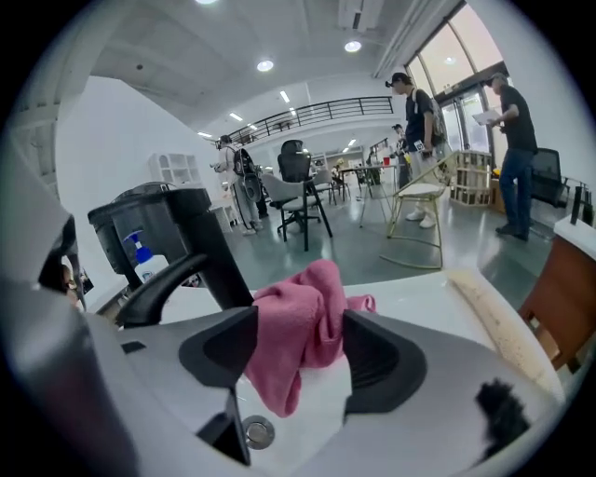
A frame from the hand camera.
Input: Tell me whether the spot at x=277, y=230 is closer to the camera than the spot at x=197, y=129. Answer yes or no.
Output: yes
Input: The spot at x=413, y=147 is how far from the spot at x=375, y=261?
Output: 1.31 m
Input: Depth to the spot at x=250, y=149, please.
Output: 4.94 m
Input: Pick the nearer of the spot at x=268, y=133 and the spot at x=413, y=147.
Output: the spot at x=413, y=147
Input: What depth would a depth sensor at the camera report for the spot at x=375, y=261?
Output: 0.97 m
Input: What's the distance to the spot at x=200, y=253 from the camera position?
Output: 0.11 m
